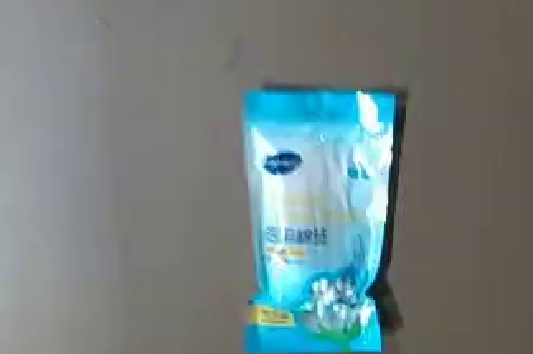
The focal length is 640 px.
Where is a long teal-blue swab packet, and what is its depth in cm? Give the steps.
Position in the image: (317, 145)
Opposite edges: (321, 89), (321, 353)
Apparent span = 353 − 89 = 264 px
Physical span ≈ 17.4 cm
Depth = focal length × physical span ÷ apparent span = 640 × 17.4 ÷ 264 = 42.2 cm
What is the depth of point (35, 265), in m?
0.436
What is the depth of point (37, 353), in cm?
45.4
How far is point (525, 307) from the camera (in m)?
0.429
